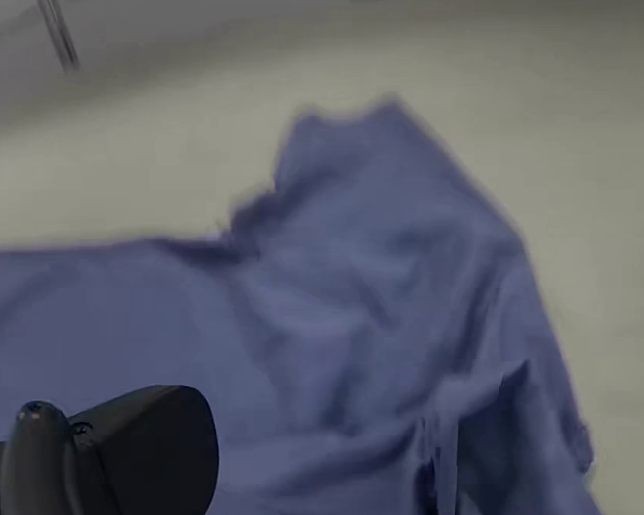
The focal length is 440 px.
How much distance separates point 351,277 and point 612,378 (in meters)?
0.17

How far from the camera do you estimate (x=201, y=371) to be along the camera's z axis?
0.862 feet

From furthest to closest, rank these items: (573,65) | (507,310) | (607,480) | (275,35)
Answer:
1. (275,35)
2. (573,65)
3. (507,310)
4. (607,480)

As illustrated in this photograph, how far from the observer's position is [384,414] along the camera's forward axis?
0.692ft

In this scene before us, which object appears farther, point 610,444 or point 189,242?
point 189,242

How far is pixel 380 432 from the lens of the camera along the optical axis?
0.652ft

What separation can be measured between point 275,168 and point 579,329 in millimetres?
277

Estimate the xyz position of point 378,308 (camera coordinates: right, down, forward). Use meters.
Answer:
(0.032, 0.030, 0.253)

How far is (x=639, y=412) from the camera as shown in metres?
0.18

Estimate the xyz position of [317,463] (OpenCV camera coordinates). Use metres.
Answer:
(-0.007, 0.096, 0.196)

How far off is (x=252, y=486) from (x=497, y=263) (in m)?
0.18

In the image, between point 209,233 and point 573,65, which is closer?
point 209,233

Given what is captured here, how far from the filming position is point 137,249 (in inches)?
14.02

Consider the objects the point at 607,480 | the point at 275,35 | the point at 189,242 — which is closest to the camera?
the point at 607,480

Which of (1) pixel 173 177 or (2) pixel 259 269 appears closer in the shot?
(2) pixel 259 269

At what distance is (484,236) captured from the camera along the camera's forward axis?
25.3 cm

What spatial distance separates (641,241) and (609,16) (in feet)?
1.61

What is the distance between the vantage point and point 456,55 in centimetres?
47.1

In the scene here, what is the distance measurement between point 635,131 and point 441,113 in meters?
0.19

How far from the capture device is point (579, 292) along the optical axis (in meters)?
0.23

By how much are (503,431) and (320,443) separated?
85 millimetres

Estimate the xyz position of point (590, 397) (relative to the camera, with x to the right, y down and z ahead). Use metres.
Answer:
(0.136, 0.081, 0.196)

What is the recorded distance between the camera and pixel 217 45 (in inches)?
27.68
